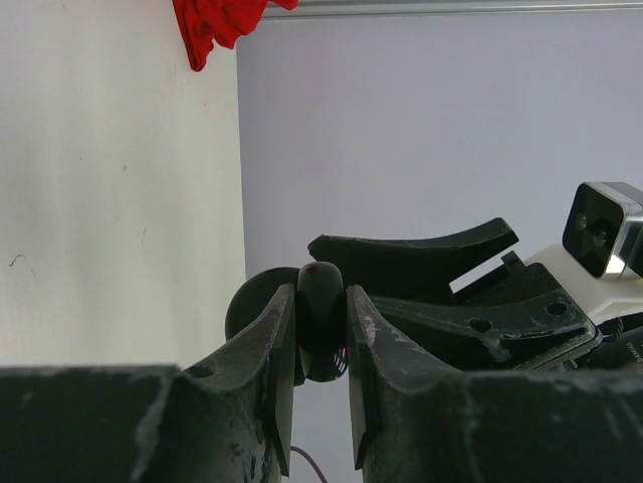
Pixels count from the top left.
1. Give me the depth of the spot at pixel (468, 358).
17.6 centimetres.
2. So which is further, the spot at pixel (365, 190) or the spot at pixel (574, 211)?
The spot at pixel (365, 190).
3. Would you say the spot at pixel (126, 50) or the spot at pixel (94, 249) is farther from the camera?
The spot at pixel (126, 50).
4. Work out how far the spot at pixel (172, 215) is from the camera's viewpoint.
38.7 centimetres.
